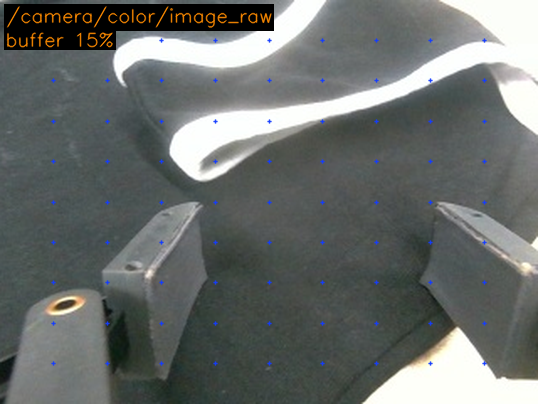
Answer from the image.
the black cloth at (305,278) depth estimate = 10.2 centimetres
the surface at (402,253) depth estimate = 10.6 centimetres
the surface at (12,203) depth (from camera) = 12.8 centimetres
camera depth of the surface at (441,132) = 13.6 centimetres
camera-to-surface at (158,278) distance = 6.9 centimetres
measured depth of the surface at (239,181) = 12.8 centimetres
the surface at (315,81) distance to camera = 15.1 centimetres
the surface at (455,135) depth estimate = 13.4 centimetres
